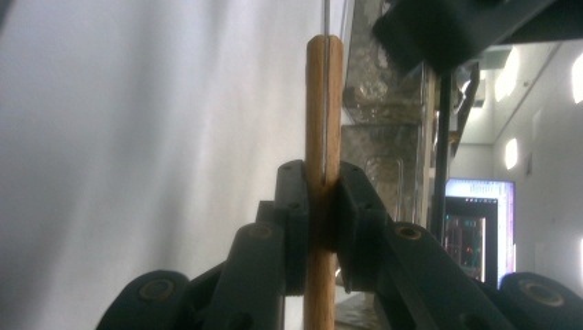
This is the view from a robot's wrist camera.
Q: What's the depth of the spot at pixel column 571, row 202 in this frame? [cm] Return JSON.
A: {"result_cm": 253.4}
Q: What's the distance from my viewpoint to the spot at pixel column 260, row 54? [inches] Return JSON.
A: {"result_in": 6.2}
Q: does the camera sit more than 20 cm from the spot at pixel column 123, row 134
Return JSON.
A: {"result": false}
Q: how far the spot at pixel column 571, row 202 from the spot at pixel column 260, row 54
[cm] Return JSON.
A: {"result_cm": 340.3}
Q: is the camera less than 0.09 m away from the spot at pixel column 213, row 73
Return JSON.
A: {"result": false}
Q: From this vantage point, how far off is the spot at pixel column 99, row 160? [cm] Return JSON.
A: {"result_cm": 8.3}
